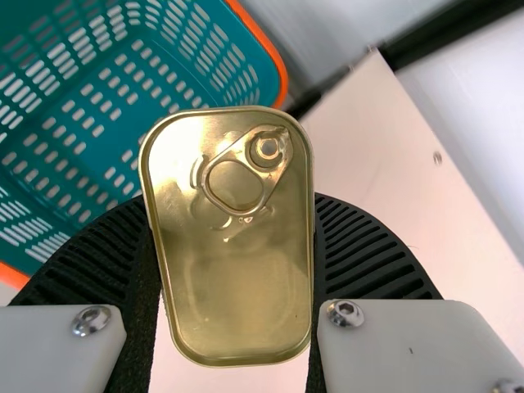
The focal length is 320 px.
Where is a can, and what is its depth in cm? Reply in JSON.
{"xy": [246, 304], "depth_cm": 11.0}
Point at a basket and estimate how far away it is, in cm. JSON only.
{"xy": [90, 106], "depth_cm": 49.2}
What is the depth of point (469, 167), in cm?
49.3
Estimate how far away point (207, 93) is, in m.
0.56
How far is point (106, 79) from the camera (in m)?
0.50
